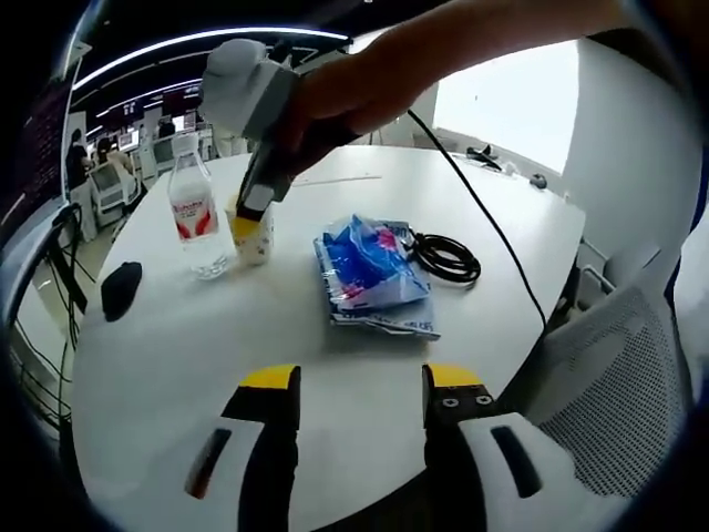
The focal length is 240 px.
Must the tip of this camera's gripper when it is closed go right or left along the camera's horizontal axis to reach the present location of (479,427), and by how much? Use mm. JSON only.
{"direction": "right", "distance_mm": 40}

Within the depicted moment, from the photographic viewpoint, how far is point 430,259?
30.2 cm

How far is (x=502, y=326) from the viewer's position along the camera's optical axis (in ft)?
0.783

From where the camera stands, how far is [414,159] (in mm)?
1012

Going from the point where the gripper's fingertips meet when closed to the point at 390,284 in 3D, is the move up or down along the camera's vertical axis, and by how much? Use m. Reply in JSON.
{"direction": "up", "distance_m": 0.032}

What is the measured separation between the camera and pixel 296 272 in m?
0.283

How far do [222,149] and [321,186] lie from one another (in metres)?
2.589

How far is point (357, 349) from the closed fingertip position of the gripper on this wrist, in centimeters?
8.5

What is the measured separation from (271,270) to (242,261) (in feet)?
0.162

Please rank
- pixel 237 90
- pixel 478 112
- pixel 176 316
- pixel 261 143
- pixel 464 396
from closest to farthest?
pixel 464 396 < pixel 237 90 < pixel 261 143 < pixel 176 316 < pixel 478 112

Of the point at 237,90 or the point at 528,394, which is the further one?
the point at 528,394

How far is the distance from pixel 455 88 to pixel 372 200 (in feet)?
9.402

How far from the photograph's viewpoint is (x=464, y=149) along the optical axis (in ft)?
7.893

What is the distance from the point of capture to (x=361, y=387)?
0.175m

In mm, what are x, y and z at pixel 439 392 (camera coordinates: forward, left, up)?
(80, -31, -51)

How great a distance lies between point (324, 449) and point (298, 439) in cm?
2.0

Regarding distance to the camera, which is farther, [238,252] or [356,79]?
[238,252]

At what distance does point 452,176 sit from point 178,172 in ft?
2.896

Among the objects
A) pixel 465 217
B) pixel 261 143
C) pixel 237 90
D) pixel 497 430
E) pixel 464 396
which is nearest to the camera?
pixel 497 430

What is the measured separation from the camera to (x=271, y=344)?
0.197 meters

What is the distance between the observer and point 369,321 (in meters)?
0.198

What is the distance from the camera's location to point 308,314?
23.2 centimetres

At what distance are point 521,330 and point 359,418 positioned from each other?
0.218 metres

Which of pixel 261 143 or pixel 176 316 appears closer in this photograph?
pixel 261 143

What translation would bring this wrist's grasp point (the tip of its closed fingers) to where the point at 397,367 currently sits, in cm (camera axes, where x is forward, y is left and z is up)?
(6.9, -3.4, -4.1)

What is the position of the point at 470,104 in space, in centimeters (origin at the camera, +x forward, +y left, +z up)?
(210.1, -129.3, 191.2)

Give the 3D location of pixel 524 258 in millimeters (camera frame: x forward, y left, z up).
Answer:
(376, -315, 11)
